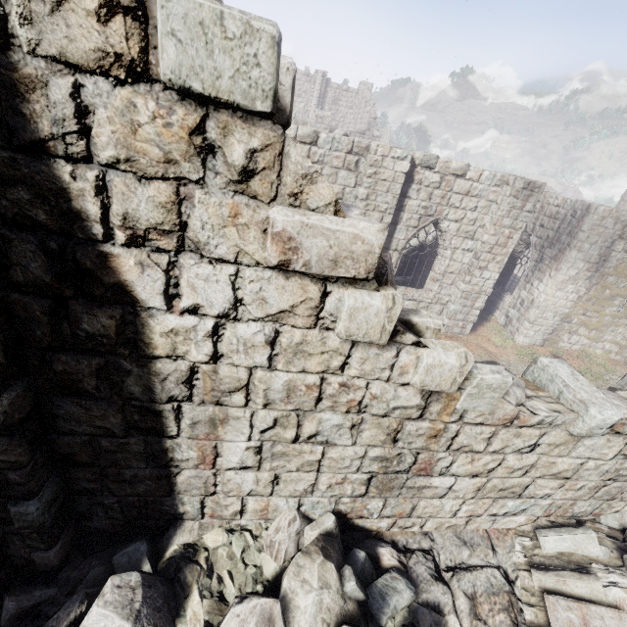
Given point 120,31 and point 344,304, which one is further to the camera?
point 344,304

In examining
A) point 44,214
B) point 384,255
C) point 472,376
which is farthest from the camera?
point 472,376

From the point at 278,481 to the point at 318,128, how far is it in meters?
29.2

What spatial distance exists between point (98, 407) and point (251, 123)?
231 cm

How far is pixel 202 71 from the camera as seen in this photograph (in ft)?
4.80

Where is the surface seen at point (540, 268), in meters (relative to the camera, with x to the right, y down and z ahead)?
(9.77, -1.92, 13.51)

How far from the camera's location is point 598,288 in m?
13.0

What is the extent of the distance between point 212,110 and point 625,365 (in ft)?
63.2

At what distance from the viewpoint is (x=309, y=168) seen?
176 centimetres

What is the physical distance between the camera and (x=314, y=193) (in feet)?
6.03

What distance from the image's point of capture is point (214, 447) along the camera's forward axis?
9.15ft

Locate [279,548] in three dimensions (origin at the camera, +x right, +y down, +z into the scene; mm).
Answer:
(-339, 2352, 3143)

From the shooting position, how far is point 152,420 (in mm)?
2551

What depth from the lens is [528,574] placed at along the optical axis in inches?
146

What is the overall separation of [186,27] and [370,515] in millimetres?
4467

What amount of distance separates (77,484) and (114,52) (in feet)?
10.8

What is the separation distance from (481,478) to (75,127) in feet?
15.1

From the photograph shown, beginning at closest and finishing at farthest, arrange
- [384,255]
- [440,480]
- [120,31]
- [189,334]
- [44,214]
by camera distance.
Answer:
[120,31], [44,214], [189,334], [384,255], [440,480]

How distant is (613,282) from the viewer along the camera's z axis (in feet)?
42.4

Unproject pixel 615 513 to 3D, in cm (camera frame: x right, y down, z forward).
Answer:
(411, 272, 426)

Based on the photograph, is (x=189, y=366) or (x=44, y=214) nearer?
(x=44, y=214)

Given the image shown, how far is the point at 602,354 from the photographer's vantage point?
1427 centimetres
